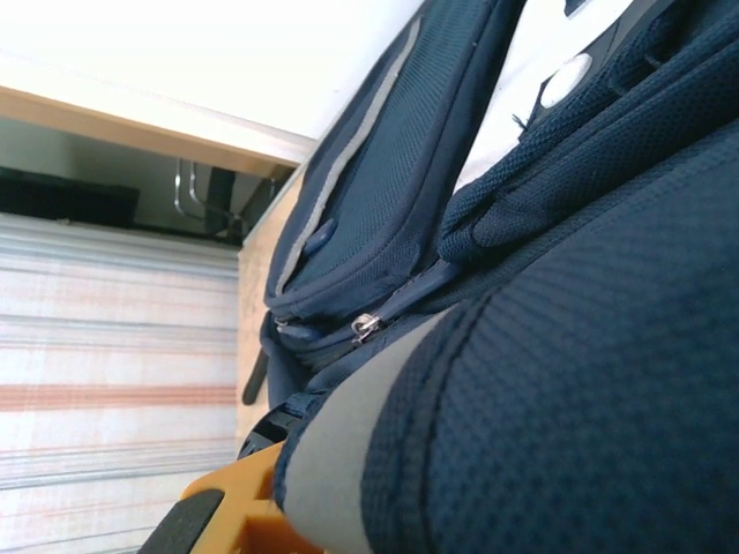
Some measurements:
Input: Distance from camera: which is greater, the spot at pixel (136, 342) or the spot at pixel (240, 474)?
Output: the spot at pixel (136, 342)
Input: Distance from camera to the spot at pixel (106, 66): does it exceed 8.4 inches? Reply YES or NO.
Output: YES
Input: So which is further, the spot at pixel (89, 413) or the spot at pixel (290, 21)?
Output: the spot at pixel (89, 413)
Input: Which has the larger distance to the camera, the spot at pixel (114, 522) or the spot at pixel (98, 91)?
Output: the spot at pixel (114, 522)
